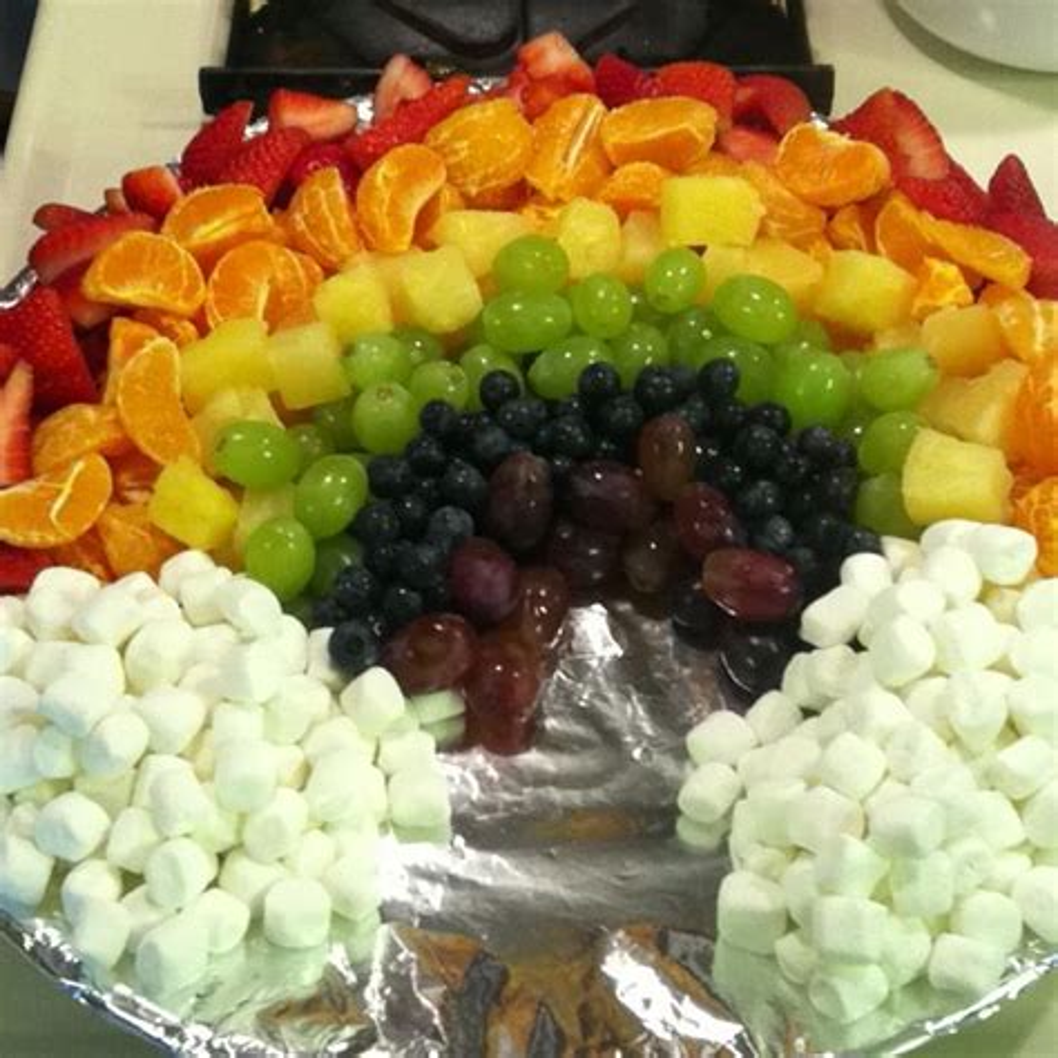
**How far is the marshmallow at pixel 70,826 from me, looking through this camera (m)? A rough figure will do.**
0.59m

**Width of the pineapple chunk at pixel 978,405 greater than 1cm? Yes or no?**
Yes

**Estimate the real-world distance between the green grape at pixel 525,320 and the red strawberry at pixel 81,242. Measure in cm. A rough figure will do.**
13cm

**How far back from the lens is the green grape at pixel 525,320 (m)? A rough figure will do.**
0.69m

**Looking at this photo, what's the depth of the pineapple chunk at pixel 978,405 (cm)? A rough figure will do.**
66cm

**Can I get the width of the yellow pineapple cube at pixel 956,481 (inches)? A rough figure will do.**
1in

